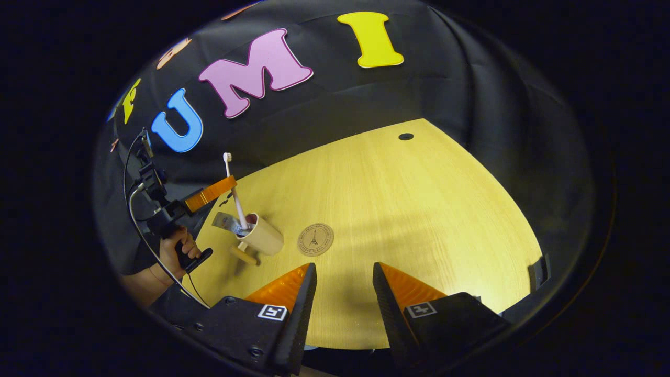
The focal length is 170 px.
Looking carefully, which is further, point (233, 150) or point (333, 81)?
point (233, 150)

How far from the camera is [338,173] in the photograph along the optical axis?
500mm

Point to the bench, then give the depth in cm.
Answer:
(419, 209), 30.0 cm

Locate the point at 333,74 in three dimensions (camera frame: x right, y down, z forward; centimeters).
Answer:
(-0.9, -44.3, 42.2)

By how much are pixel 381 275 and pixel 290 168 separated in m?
0.613

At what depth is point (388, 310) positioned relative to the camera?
0.072 meters

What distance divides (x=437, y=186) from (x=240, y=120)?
2.286 ft

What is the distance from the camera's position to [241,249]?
0.998 ft

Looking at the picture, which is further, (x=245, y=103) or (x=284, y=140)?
(x=284, y=140)

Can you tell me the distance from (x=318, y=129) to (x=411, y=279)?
64.9 cm

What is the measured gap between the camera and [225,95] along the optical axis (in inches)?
16.13

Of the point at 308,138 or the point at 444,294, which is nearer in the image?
the point at 444,294

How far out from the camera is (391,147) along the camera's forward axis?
48.8 centimetres

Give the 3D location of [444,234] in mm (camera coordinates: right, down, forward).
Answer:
(188, 81, 240)

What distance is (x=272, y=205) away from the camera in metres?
0.519

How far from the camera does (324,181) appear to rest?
0.497 meters

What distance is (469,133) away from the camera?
1.959 ft

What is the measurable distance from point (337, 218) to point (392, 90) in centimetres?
53.5
